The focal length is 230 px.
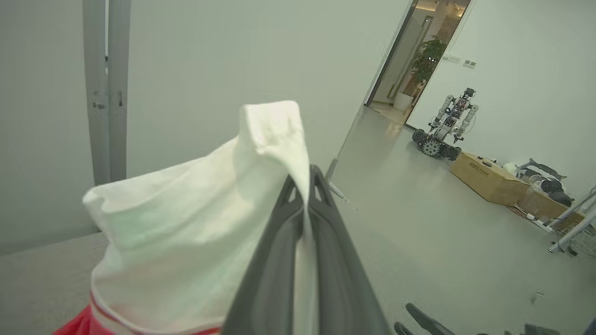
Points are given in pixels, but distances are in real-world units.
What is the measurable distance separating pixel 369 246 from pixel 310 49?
0.560 meters

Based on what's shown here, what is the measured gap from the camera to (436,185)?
78.23 inches

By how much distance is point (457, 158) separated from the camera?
2332 millimetres

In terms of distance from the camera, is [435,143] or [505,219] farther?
[435,143]

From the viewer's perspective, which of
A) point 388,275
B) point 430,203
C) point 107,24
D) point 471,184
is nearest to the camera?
point 107,24

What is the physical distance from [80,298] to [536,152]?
3590mm

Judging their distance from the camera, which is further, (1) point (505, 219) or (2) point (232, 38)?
(1) point (505, 219)

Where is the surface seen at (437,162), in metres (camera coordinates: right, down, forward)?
(1.626, 0.016, 2.618)

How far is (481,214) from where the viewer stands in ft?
5.774

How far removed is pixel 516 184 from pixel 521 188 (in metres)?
0.082

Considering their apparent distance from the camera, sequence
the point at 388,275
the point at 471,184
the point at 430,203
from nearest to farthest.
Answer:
the point at 388,275
the point at 430,203
the point at 471,184

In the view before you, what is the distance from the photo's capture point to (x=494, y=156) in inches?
103.04

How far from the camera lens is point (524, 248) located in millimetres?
1516

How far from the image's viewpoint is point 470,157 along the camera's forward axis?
2.212m

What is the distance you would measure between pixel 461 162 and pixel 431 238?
1443 mm

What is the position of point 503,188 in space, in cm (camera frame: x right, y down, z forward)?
(182.4, 24.8, 195.4)

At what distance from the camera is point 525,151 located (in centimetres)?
243.9

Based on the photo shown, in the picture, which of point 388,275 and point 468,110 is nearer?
point 388,275

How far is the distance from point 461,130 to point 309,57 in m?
2.711

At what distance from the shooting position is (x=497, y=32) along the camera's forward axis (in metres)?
2.504

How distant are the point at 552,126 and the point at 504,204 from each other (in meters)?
1.130

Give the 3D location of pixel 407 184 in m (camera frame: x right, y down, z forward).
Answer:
(0.878, 0.186, 1.812)

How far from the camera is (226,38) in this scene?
493mm
